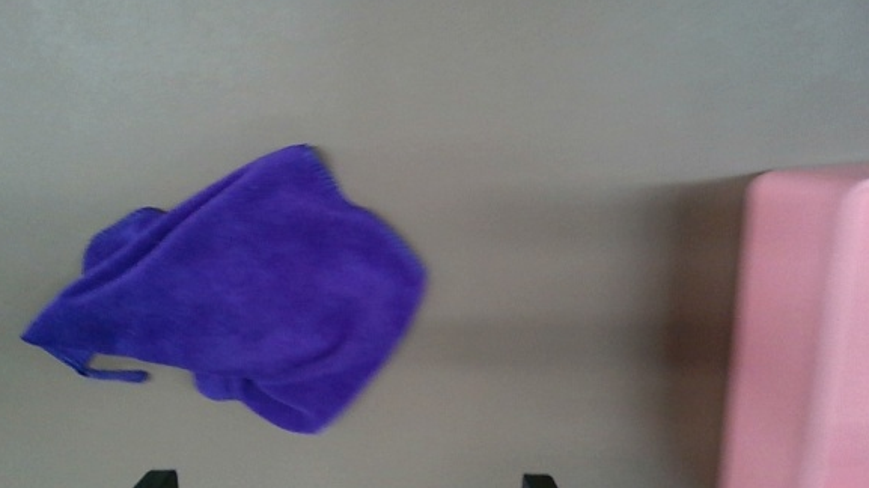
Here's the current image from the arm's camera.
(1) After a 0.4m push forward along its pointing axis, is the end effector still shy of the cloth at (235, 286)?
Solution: No
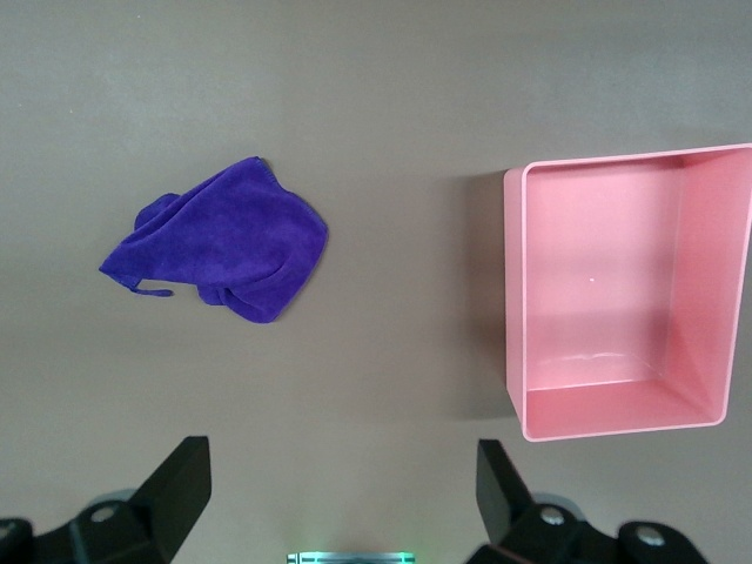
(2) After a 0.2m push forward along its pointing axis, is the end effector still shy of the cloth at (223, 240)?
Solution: Yes
